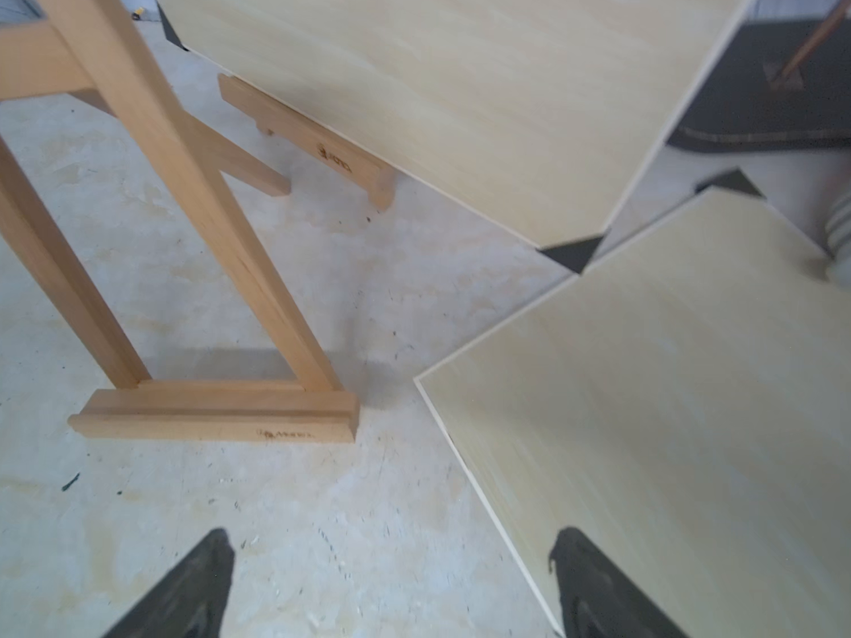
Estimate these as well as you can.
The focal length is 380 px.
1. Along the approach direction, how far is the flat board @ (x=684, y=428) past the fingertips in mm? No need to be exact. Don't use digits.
One hundred thirty-three millimetres.
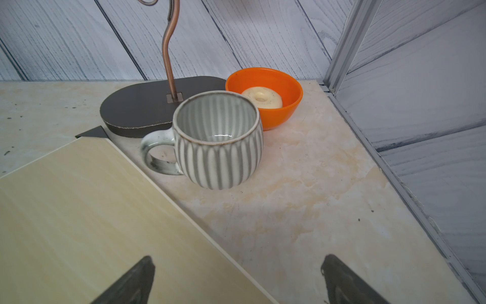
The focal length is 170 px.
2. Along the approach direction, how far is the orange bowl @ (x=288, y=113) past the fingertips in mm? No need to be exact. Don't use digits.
One hundred eighty-one millimetres.
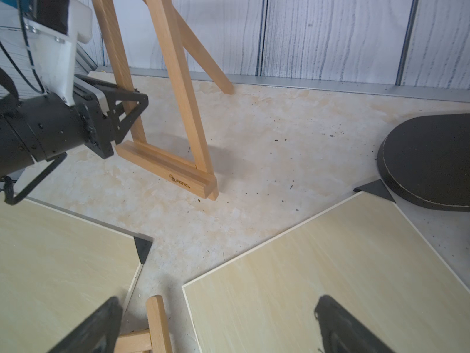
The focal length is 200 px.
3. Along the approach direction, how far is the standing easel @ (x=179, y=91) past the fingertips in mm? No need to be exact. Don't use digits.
One hundred seventy-one millimetres.
